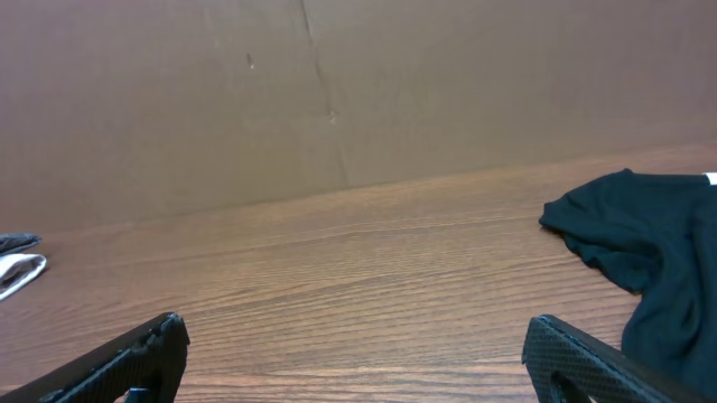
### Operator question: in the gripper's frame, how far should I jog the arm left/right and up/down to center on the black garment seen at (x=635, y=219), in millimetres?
Go 293mm to the right and 105mm down.

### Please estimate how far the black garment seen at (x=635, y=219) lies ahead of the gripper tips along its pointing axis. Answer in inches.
Close to 10.4in.

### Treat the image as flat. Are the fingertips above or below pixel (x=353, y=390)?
In the image, the fingertips are above pixel (x=353, y=390).

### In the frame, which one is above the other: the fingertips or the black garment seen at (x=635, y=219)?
In the frame, the black garment seen at (x=635, y=219) is above the fingertips.

